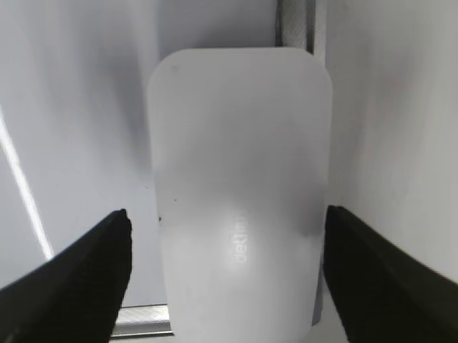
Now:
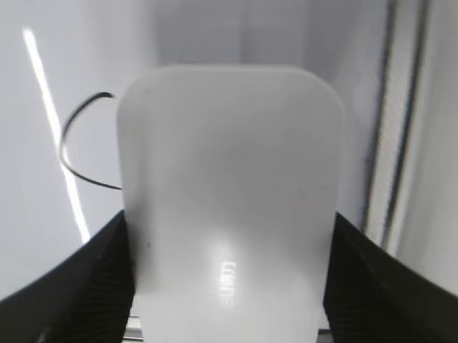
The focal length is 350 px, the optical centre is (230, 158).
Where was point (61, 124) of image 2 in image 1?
out of view
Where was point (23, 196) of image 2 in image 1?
out of view
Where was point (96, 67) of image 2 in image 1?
out of view
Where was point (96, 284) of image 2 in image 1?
on the gripper
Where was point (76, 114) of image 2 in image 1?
out of view
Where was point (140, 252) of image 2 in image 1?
on the gripper
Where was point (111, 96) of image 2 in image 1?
out of view
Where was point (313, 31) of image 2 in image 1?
out of view
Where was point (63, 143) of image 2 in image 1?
out of view
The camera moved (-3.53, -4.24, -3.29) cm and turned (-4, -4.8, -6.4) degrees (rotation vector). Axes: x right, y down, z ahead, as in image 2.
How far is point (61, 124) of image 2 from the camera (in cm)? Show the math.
Match in image 1: out of view, so can't triangulate
Depth ≈ 18.9 cm
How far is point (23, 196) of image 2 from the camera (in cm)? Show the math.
Match in image 1: out of view, so can't triangulate
Depth ≈ 21.3 cm
